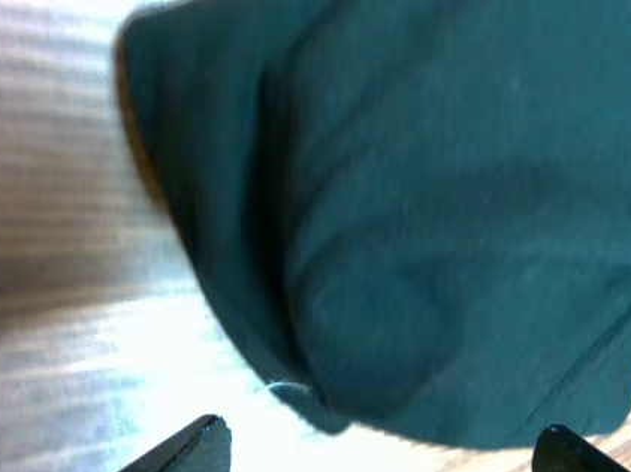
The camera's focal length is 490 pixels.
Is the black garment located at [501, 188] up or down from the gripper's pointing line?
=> Up.
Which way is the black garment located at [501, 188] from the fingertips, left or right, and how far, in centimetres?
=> 2.9 centimetres to the right.
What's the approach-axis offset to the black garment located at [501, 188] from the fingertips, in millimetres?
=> Approx. 45 millimetres.
